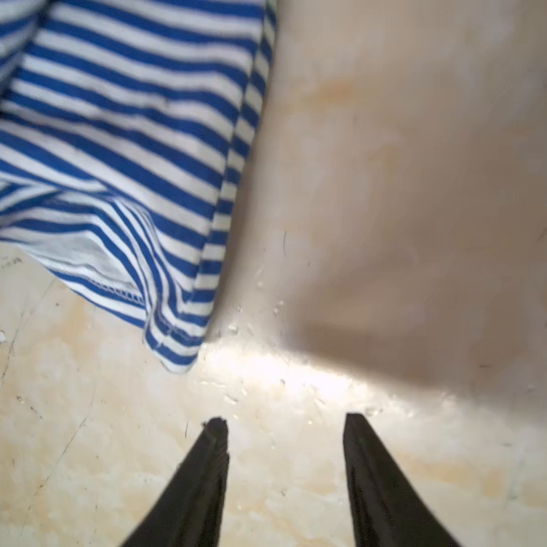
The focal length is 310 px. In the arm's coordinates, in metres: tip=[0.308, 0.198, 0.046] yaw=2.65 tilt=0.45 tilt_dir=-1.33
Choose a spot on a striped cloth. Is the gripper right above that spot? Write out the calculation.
Striped cloth: at (53, 128)
Spot straight below the gripper: (304, 388)
Offset right in the picture ≈ -0.081 m
Offset up in the picture ≈ 0.093 m
Picture right, in the arm's axes = (cos(yaw), sin(yaw)) = (cos(2.65), sin(2.65)) = (-0.882, 0.472)
Picture up, in the arm's axes = (-sin(yaw), cos(yaw)) = (-0.472, -0.882)
Move = offset right × picture right + offset up × picture up = -0.081 × (-0.882, 0.472) + 0.093 × (-0.472, -0.882) = (0.028, -0.120) m
Target = tip + move = (0.308, 0.198) + (0.028, -0.120) = (0.336, 0.078) m
Distance to move = √(0.028² + (-0.120)²) = 0.123 m
Lined up (within 0.02 m)? 0.123 ≥ 0.02, so no
